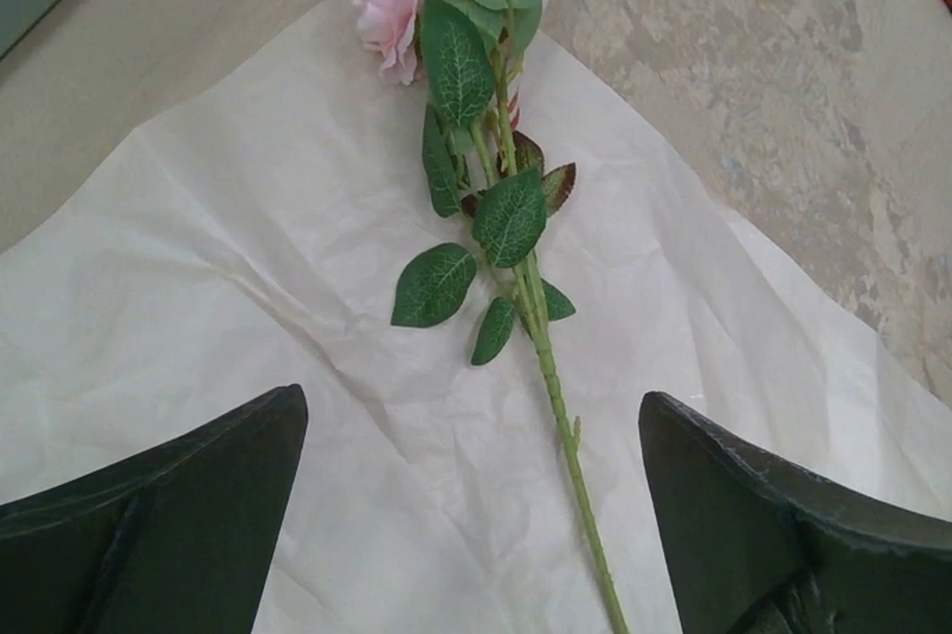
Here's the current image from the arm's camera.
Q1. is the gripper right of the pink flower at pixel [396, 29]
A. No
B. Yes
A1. B

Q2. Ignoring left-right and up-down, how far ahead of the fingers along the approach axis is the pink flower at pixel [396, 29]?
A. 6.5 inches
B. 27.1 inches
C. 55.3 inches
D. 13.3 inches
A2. A

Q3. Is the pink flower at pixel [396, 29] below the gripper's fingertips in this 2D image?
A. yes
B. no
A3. B

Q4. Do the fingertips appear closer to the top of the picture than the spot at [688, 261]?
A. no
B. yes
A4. A

